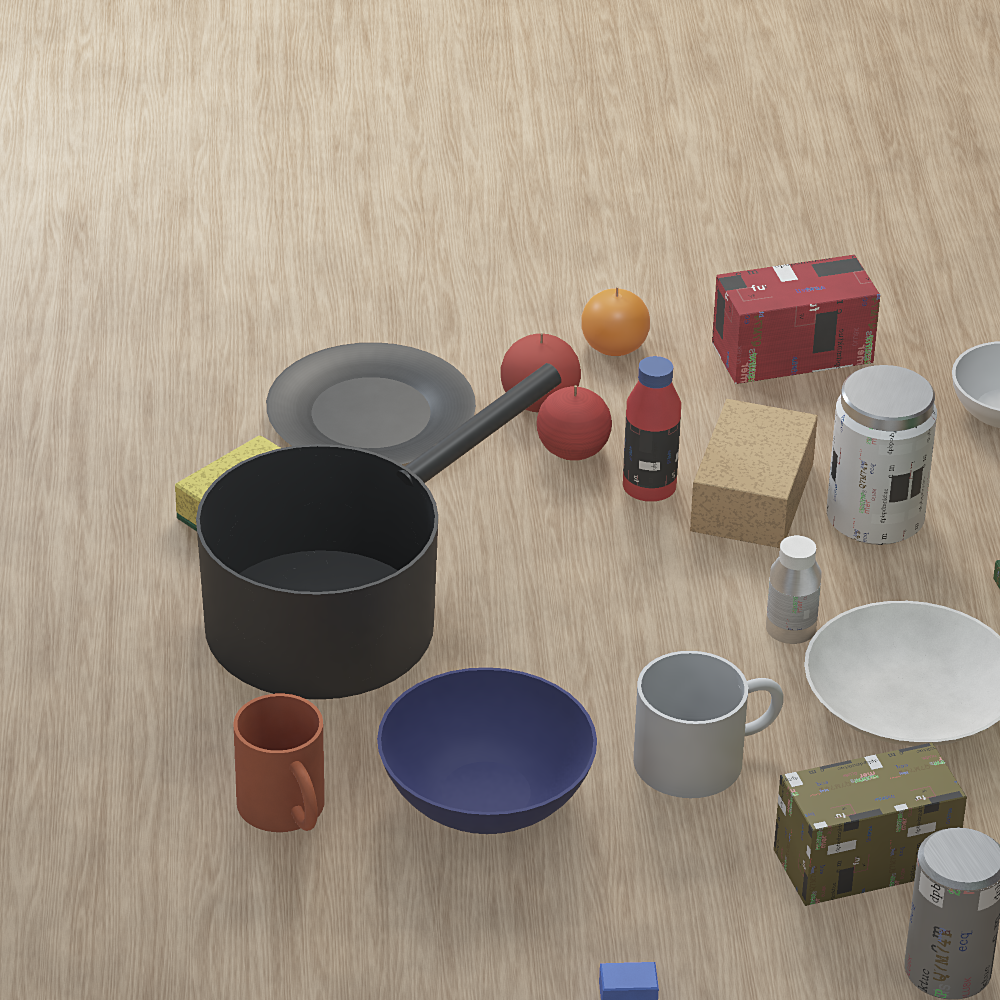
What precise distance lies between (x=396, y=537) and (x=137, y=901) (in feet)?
1.472

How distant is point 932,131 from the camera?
3.611 m

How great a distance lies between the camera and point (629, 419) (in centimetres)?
307.8

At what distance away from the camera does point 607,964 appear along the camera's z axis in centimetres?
263.6

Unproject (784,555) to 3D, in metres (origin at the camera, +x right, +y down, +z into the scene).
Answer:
(0.236, 0.046, 2.924)

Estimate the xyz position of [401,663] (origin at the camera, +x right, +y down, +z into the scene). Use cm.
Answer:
(-8.2, 13.5, 291.7)

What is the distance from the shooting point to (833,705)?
288.1 cm

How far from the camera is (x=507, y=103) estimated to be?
363.9 cm

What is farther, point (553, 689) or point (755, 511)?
point (755, 511)

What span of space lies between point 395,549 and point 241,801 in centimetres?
33.0

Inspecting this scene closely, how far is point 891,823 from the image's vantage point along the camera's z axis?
2.694 meters

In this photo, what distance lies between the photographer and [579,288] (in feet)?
11.078

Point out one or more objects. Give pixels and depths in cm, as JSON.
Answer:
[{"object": "jar", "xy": [881, 455], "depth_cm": 300.7}]

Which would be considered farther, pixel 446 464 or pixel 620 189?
pixel 620 189

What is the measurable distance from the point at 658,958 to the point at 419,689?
0.310m

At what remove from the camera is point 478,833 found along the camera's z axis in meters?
2.754

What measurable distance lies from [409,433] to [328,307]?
21.8 centimetres
